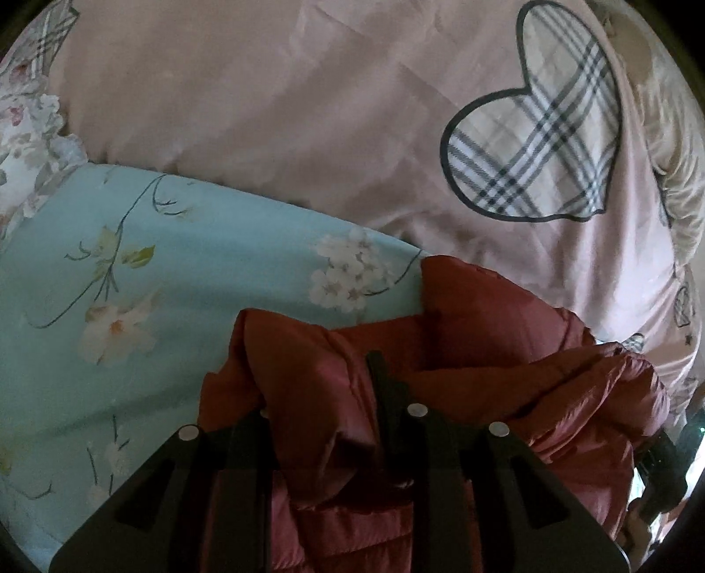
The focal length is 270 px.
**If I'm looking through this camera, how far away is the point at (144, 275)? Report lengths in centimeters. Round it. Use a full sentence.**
The depth of the point at (144, 275) is 16 cm.

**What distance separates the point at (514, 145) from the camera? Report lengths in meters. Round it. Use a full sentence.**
Seen from the camera, the point at (514, 145) lies at a depth of 0.14 m.

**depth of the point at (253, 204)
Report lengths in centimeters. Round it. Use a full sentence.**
From where the picture was taken, the point at (253, 204) is about 20 cm away.

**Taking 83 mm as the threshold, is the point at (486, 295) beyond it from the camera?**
Yes

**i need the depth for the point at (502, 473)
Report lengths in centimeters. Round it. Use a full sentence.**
In camera coordinates, the point at (502, 473) has a depth of 5 cm.

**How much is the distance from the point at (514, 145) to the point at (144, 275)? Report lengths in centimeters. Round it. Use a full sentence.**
Going straight from the point at (514, 145) to the point at (144, 275) covers 28 cm.

